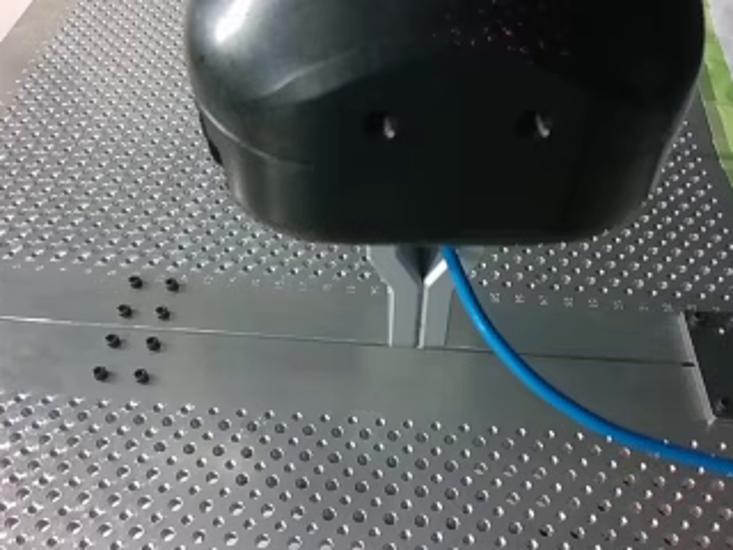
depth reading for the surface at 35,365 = 52 centimeters
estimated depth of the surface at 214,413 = 50 centimeters
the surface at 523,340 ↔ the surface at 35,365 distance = 37 centimeters
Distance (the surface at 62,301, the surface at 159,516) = 21 centimeters
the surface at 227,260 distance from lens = 59 centimeters
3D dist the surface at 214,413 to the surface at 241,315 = 9 centimeters
